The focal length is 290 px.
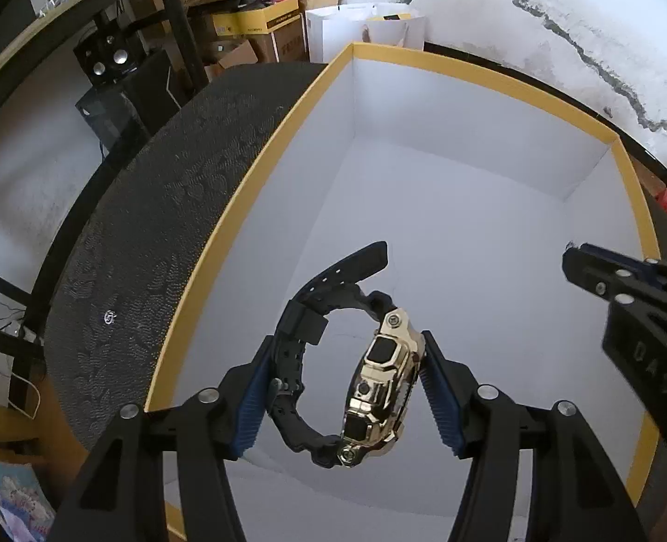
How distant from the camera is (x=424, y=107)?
20.3 cm

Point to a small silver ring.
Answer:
(109, 317)

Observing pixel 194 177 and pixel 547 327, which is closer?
pixel 547 327

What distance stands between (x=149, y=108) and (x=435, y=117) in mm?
882

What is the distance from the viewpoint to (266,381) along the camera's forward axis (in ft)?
0.311

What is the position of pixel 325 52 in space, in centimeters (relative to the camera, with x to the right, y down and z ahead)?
(-3.8, -79.3, 81.1)

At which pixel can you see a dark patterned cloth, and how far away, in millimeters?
(158,207), 253 millimeters

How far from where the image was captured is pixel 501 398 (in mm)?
67

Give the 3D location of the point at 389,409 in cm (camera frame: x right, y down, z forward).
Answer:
(1.6, 4.0, 7.3)

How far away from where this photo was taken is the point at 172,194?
0.845ft

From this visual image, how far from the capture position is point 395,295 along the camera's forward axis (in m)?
0.200

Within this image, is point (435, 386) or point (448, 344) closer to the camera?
point (435, 386)

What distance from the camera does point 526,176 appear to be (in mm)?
219

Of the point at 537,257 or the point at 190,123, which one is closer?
the point at 537,257

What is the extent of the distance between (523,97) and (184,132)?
0.371m

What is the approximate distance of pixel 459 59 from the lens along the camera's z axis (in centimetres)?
103.2

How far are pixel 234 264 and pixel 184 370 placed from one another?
0.053m

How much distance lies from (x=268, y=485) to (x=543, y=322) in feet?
0.792

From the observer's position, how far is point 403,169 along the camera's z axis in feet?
0.794

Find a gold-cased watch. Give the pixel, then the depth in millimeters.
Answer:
[383, 383], 74 millimeters
